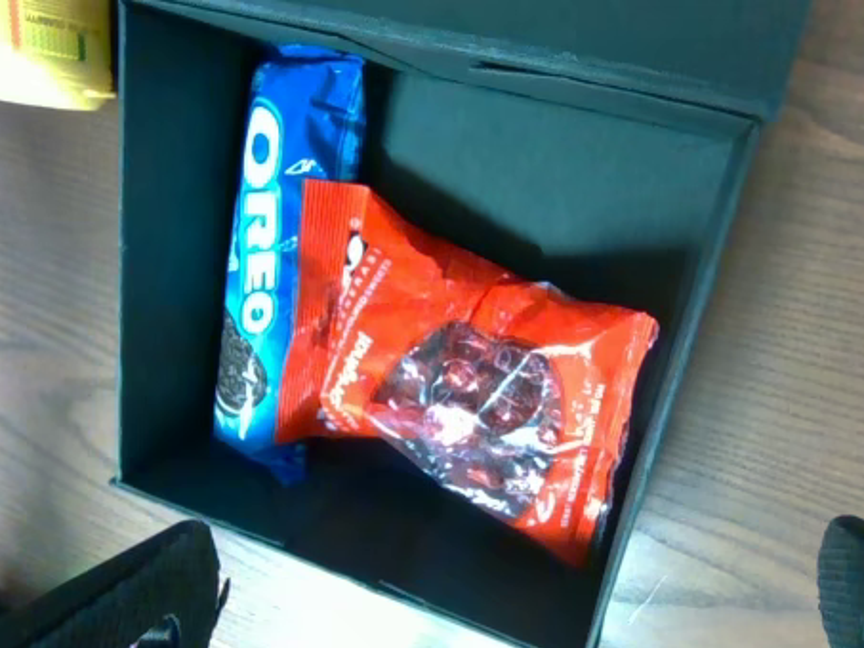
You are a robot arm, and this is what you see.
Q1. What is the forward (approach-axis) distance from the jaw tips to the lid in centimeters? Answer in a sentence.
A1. In the pointing direction, the distance still to close between the jaws and the lid is 9.6 cm.

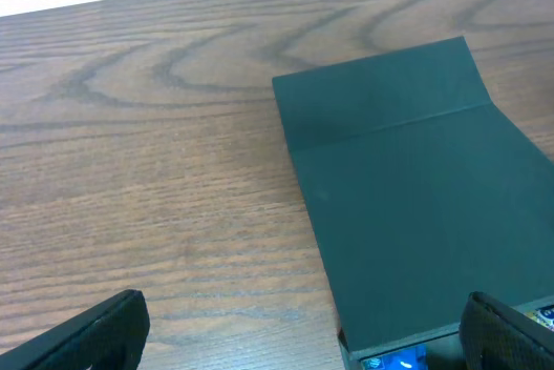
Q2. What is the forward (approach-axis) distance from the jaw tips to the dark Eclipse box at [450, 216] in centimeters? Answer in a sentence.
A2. In the pointing direction, the distance still to close between the jaws and the dark Eclipse box is 14.9 cm.

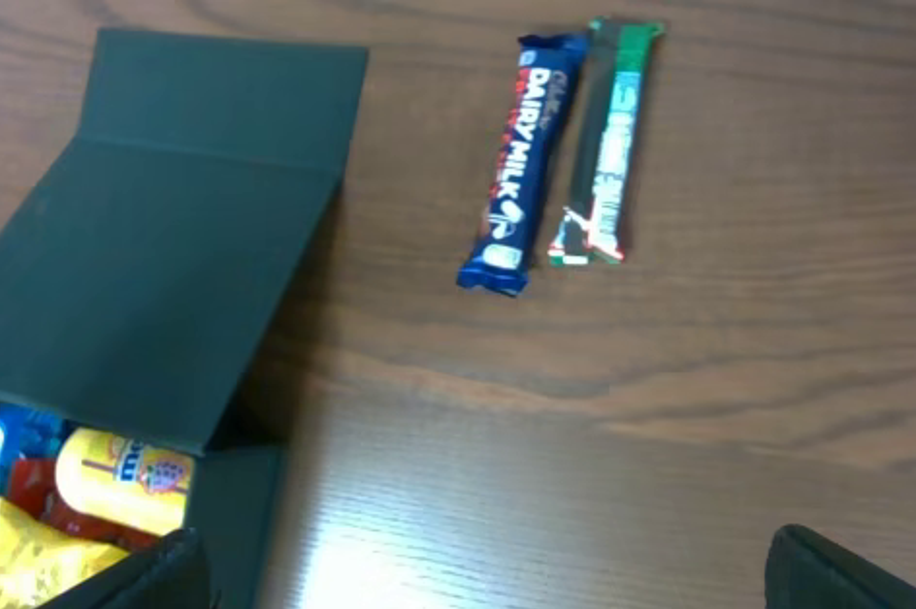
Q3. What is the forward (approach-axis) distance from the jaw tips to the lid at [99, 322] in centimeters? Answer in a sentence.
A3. In the pointing direction, the distance still to close between the jaws and the lid is 24.3 cm.

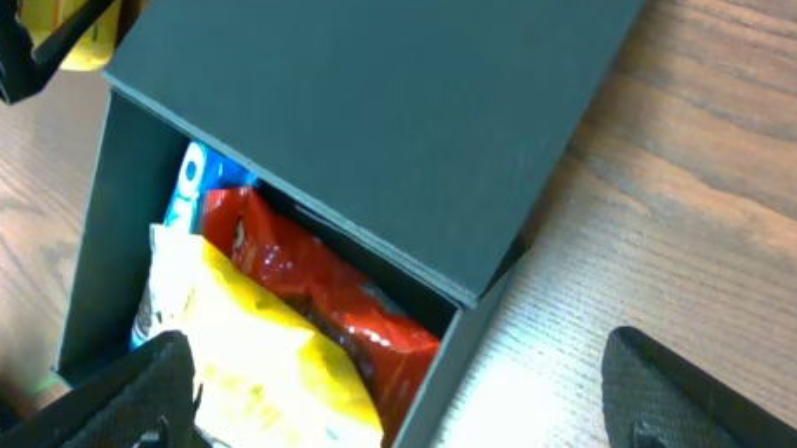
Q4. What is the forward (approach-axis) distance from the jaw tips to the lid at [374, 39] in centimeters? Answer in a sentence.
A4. In the pointing direction, the distance still to close between the jaws and the lid is 15.7 cm.

